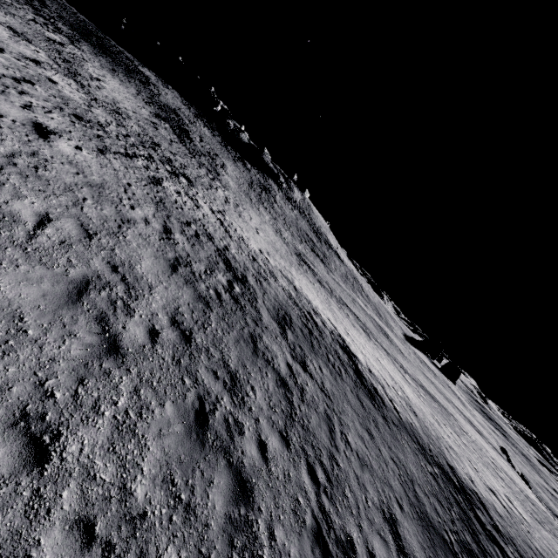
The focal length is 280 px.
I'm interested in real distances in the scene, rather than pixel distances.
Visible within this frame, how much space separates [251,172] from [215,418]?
62.3 meters

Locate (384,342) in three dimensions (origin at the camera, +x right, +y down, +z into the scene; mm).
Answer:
(14898, 8963, 39562)

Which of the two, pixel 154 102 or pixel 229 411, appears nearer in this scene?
pixel 229 411

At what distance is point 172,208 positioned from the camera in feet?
48.2

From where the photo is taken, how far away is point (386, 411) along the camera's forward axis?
15.4m

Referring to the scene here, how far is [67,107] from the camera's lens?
1458 cm

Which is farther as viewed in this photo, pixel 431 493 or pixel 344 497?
pixel 431 493

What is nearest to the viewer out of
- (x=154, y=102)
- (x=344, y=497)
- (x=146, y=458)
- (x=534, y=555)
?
(x=146, y=458)

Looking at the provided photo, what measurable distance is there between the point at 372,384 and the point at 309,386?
7.85 m

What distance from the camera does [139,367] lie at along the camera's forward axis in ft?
20.6

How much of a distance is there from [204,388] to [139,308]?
276cm

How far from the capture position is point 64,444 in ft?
14.4

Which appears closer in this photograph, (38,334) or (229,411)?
(38,334)

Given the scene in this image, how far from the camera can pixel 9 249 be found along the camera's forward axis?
19.4ft

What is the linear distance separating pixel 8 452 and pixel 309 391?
8.88 meters

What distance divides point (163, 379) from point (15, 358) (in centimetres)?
271

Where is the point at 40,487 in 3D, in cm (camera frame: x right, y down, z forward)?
(-332, 291, 388)

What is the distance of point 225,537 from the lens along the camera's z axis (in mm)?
5188

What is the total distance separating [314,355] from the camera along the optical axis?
13984mm

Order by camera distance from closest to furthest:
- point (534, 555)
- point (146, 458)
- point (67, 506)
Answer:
point (67, 506) < point (146, 458) < point (534, 555)

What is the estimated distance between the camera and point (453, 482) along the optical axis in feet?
48.0

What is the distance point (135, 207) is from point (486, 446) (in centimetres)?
4428

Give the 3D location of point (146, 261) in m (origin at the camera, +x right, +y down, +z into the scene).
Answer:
(-4.40, -0.59, 9.23)
